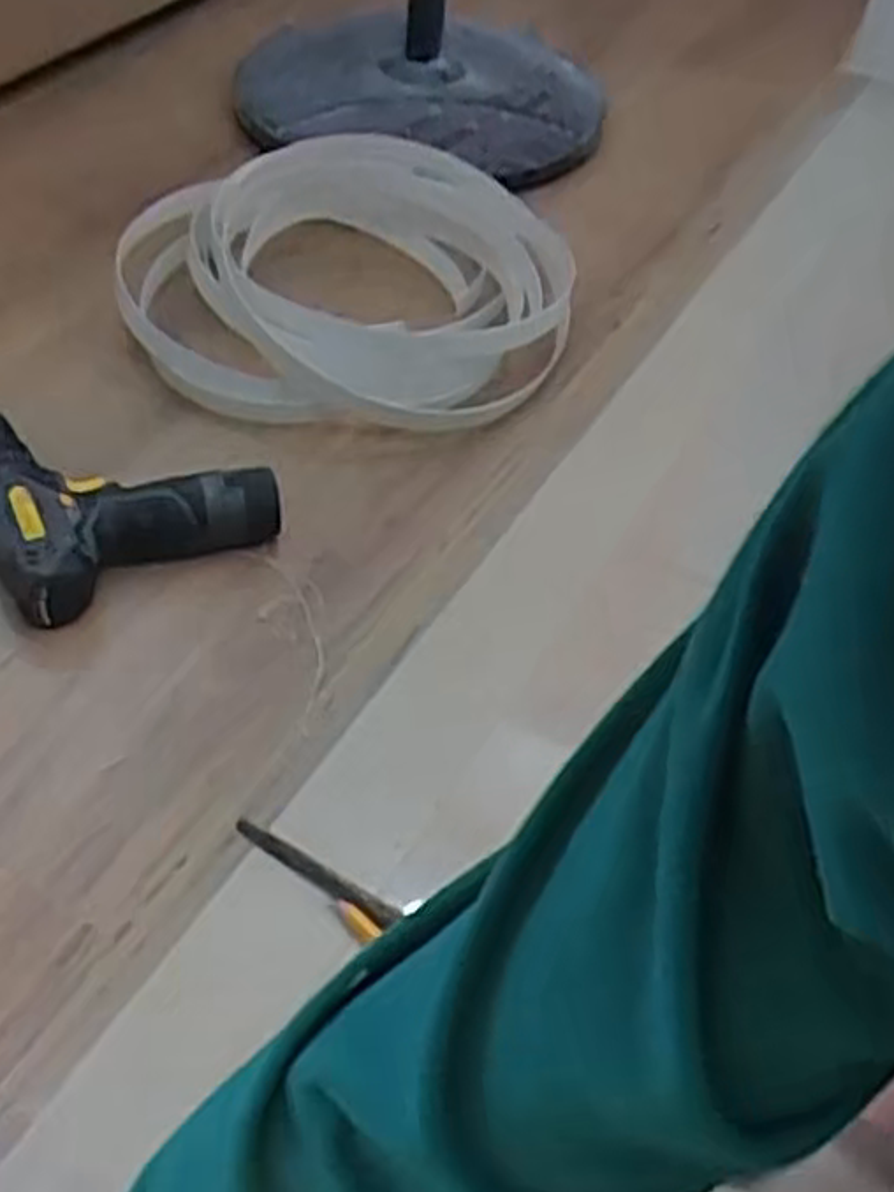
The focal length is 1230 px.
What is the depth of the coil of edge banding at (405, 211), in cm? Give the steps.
Edge pixels: (113, 269), (573, 292)
Real size ≈ 37.7 cm
Size in the image = √((573 − 113)² + (292 − 269)²) = 461 px
Distance = focal length × real size ÷ size in the image = 1230 × 37.7 ÷ 461 = 100.6 cm
